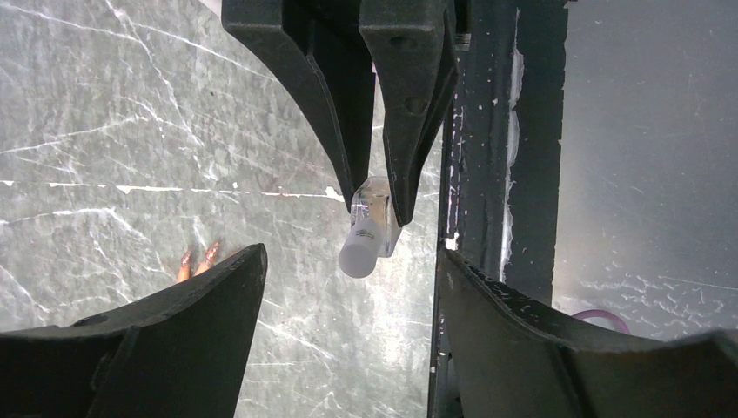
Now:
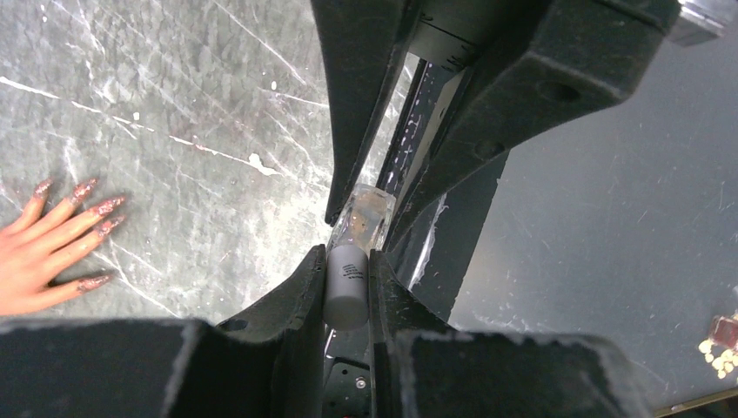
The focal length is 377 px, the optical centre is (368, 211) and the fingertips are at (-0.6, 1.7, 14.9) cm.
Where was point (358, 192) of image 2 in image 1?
[370, 183]
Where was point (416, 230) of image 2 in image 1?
[491, 212]
